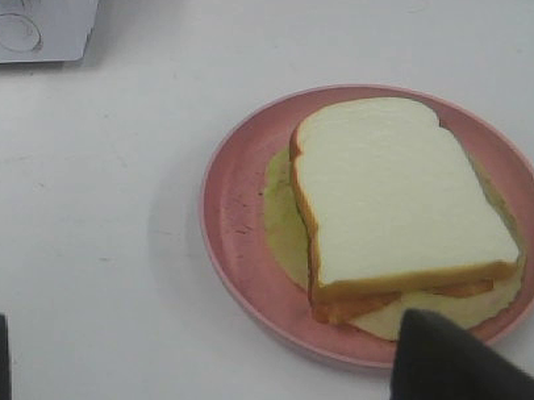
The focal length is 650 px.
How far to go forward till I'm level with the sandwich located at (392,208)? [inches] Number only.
9.1
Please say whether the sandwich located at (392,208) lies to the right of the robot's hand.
yep
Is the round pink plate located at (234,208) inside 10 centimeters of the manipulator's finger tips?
nope
